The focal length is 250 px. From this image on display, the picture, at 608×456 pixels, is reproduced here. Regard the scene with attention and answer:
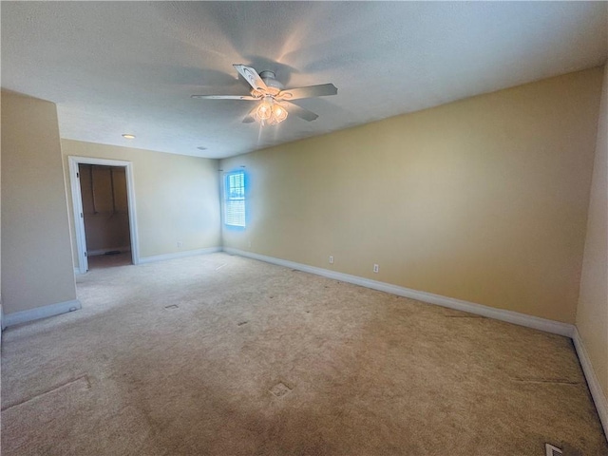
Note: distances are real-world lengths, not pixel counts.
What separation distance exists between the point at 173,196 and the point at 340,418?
5623mm

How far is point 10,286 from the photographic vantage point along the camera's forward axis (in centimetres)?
265

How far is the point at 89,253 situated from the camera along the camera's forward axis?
6324mm

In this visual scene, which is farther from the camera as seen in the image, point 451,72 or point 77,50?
point 451,72

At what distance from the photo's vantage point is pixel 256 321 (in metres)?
2.73

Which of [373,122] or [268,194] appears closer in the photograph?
[373,122]

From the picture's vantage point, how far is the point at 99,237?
255 inches

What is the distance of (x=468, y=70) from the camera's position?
2168 millimetres

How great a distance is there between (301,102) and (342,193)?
62.2 inches

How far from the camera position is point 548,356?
2.07m

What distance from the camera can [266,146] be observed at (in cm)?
502

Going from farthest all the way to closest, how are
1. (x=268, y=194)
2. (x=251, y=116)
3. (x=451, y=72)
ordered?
(x=268, y=194)
(x=251, y=116)
(x=451, y=72)

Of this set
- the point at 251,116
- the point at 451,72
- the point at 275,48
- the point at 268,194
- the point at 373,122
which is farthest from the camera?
the point at 268,194

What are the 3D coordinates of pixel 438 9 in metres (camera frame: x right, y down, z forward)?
(0.79, -1.28, 1.46)

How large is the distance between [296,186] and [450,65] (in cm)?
297

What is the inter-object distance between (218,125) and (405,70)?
2.53m

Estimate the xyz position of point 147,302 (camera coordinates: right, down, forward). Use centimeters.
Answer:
(-204, 98, 326)

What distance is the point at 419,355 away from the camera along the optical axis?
2.11 meters

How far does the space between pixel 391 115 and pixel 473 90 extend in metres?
0.93

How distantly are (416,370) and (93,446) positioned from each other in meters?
2.08

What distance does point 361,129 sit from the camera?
3678 millimetres

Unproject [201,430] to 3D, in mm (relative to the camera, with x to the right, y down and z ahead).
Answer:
(-584, 1159, 1426)

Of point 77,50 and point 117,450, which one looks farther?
point 77,50
